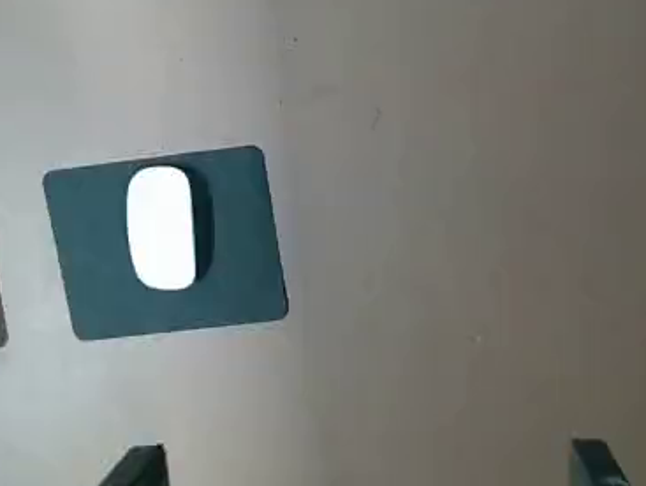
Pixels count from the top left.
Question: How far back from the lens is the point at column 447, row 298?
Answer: 61.9 cm.

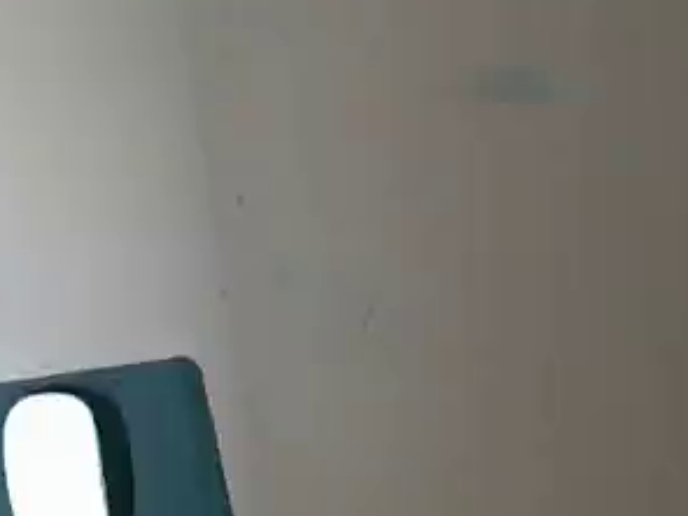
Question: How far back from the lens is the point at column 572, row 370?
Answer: 52.3 cm.

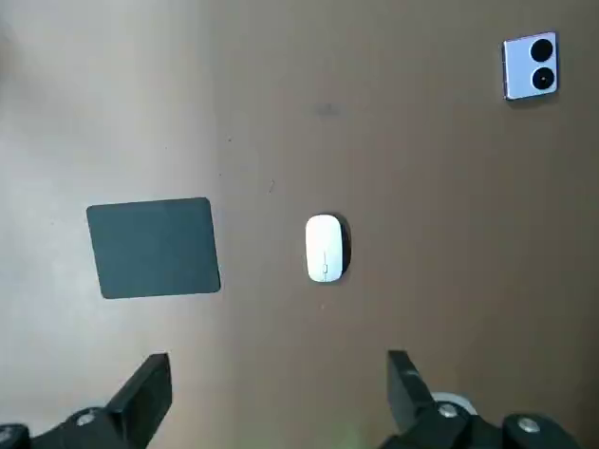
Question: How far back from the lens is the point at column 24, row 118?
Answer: 58.2 cm.

